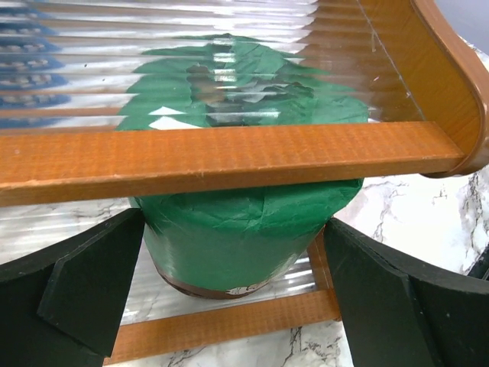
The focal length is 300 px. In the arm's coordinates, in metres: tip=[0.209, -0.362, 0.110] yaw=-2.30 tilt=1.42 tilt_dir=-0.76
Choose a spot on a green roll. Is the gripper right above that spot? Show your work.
Green roll: pixel (218, 244)
Spot straight below the gripper: (233, 224)
Error right in the picture ≈ -0.009 m
Error up in the picture ≈ -0.017 m
Picture right, in the arm's axes = (cos(yaw), sin(yaw)) = (cos(-2.30), sin(-2.30)) = (-0.666, -0.746)
Picture up, in the arm's axes = (-sin(yaw), cos(yaw)) = (0.746, -0.666)
Move = error right · picture right + error up · picture up = -0.009 · (-0.666, -0.746) + (-0.017) · (0.746, -0.666) = (-0.007, 0.018) m
Target = tip + move = (0.209, -0.362) + (-0.007, 0.018) = (0.202, -0.344) m
Length of the move = √((-0.007)² + 0.018²) = 0.019 m
Lined up (within 0.02 m)? 0.019 < 0.02, so yes
